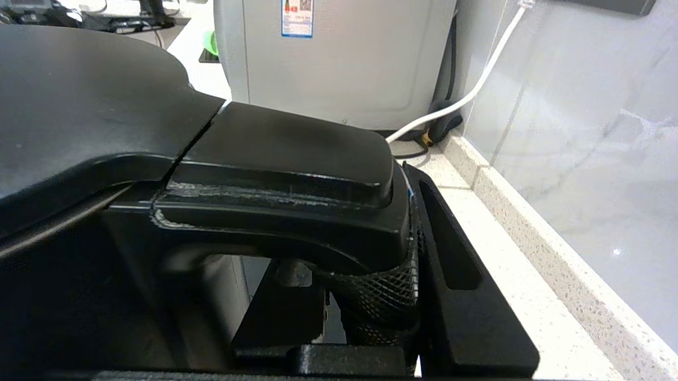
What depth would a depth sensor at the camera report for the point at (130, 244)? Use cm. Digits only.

6.6

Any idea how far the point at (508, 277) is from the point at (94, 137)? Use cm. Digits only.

43.2

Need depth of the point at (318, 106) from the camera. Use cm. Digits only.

58.2

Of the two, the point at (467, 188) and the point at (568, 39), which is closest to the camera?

point at (568, 39)

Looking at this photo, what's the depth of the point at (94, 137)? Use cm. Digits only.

6.3

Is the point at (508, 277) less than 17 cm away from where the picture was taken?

No

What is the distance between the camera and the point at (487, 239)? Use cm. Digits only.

45.2

